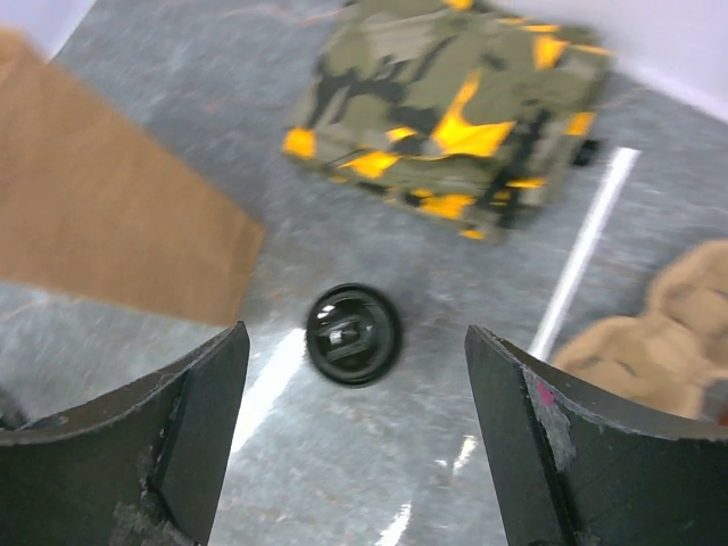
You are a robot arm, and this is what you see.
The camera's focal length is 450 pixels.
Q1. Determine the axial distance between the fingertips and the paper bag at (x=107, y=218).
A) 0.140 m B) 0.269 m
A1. A

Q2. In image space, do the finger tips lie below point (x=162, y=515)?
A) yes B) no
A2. B

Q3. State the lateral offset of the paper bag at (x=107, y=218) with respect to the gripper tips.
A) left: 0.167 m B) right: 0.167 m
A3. A

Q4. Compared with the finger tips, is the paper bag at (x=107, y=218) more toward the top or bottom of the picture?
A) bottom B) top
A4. B

